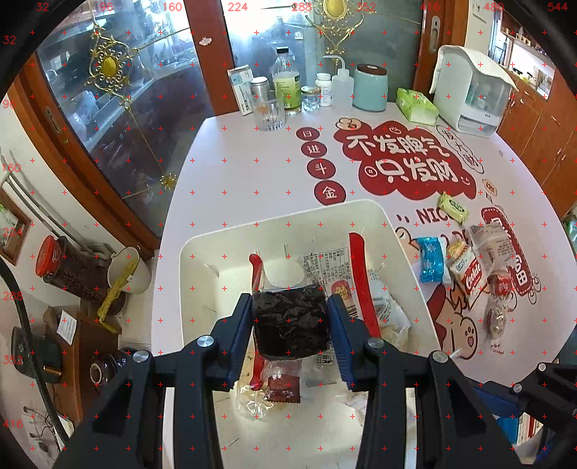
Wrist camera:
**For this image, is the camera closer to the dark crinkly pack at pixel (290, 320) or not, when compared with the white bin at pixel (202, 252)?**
Yes

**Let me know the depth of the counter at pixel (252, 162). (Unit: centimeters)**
42.5 centimetres

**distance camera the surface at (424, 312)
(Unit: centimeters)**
17.7 centimetres

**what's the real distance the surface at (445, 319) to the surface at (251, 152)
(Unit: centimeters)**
47.2 centimetres

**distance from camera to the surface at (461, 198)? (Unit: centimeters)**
34.2 centimetres

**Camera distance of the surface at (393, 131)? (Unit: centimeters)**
46.2 centimetres

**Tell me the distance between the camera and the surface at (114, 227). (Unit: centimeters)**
88.0 centimetres

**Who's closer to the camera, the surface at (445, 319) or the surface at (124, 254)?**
The surface at (445, 319)

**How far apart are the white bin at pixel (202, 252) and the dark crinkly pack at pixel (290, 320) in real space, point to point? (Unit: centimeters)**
19.2 centimetres

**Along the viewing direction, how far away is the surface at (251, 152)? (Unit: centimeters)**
44.4 centimetres

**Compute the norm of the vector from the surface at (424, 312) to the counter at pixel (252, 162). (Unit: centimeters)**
39.6 centimetres

